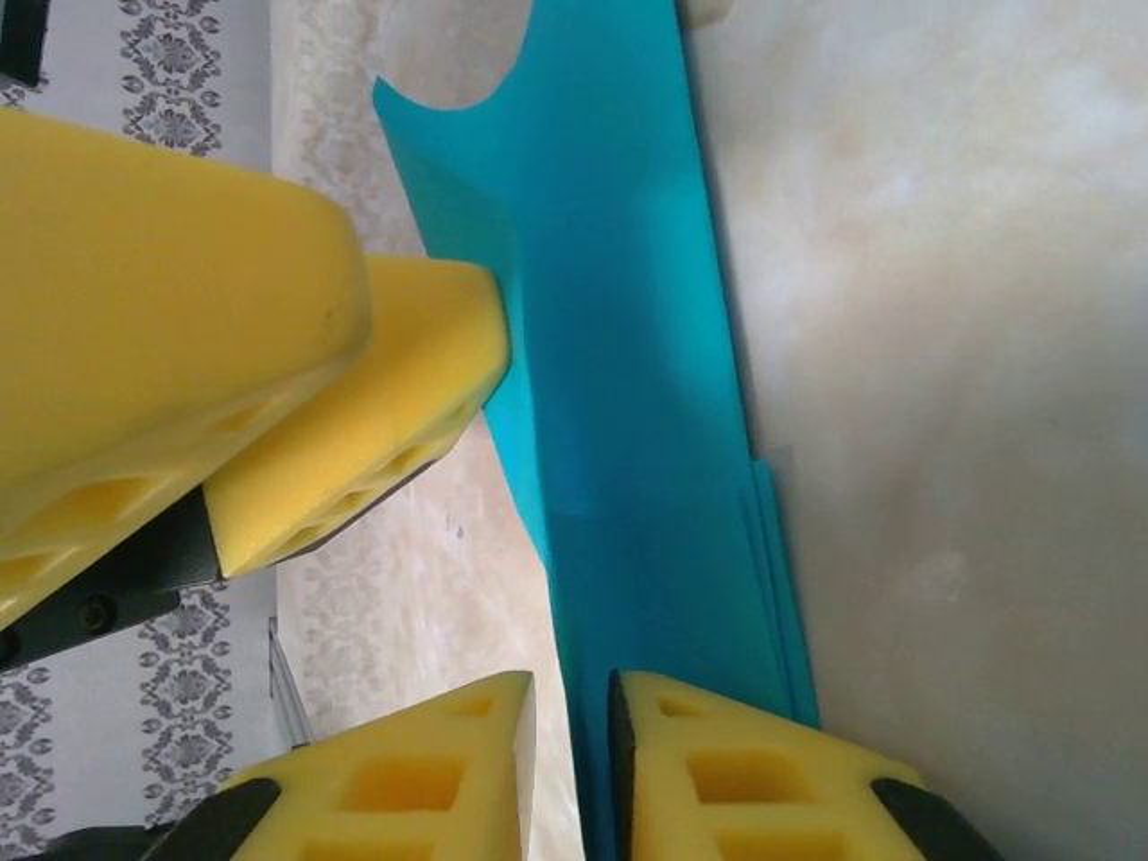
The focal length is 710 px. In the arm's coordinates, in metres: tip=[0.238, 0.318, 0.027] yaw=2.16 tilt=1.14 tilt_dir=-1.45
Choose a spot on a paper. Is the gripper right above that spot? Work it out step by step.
Paper: pixel (610, 323)
Spot straight below the gripper: (598, 700)
Offset right in the picture ≈ -0.011 m
Offset up in the picture ≈ 0.052 m
Picture right, in the arm's axes = (cos(yaw), sin(yaw)) = (cos(2.16), sin(2.16)) = (-0.556, 0.831)
Picture up, in the arm's axes = (-sin(yaw), cos(yaw)) = (-0.831, -0.556)
Move = offset right × picture right + offset up × picture up = -0.011 × (-0.556, 0.831) + 0.052 × (-0.831, -0.556) = (-0.037, -0.038) m
Goal = tip + move = (0.238, 0.318) + (-0.037, -0.038) = (0.201, 0.280) m
Distance to move = √((-0.037)² + (-0.038)²) = 0.053 m
Lined up (within 0.02 m)? 0.053 ≥ 0.02, so no
